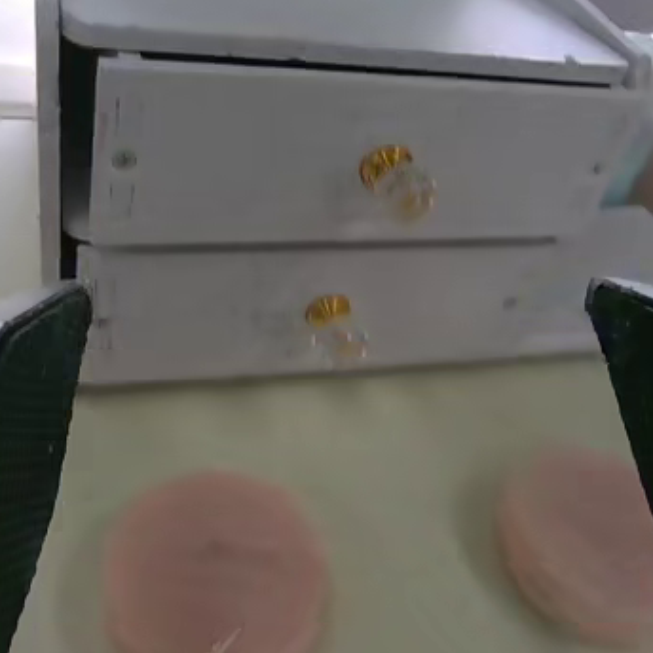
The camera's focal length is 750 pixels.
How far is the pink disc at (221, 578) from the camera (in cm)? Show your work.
True span ≈ 5.5 cm
Edge pixels: (105, 578), (327, 578)
Apparent span = 327 − 105 = 222 px
Distance from the camera = focal length × true span / apparent span = 750 × 5.5 / 222 = 18.6 cm
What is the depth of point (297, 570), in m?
0.189
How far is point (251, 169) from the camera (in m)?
0.184
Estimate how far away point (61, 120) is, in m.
0.178
